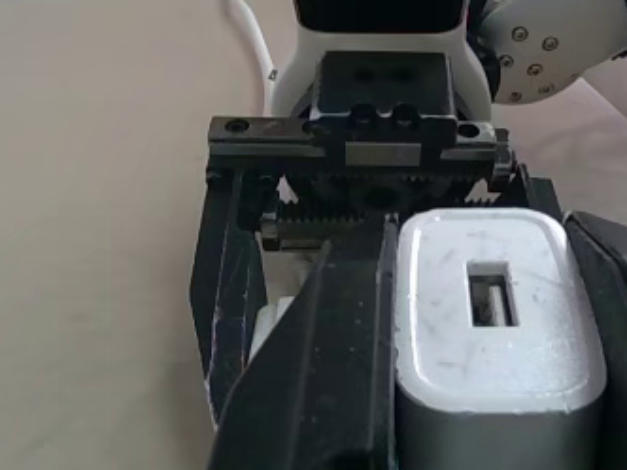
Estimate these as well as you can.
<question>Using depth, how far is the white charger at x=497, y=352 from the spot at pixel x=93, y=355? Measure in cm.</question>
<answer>16.0 cm.</answer>
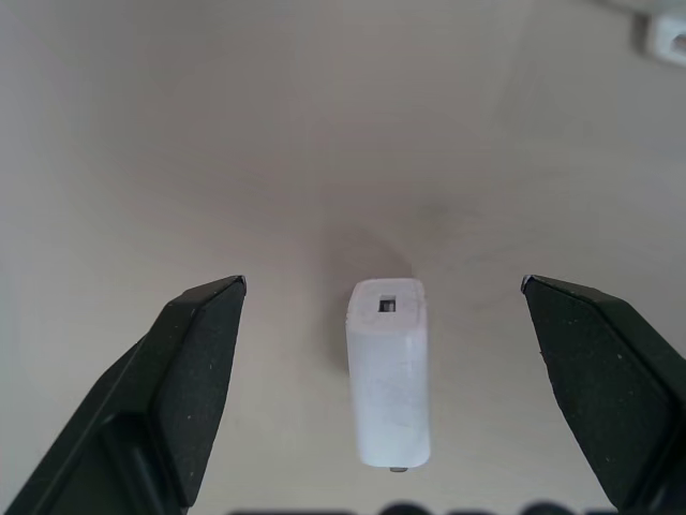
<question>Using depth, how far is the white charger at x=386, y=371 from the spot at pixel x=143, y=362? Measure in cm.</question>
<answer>7.9 cm.</answer>
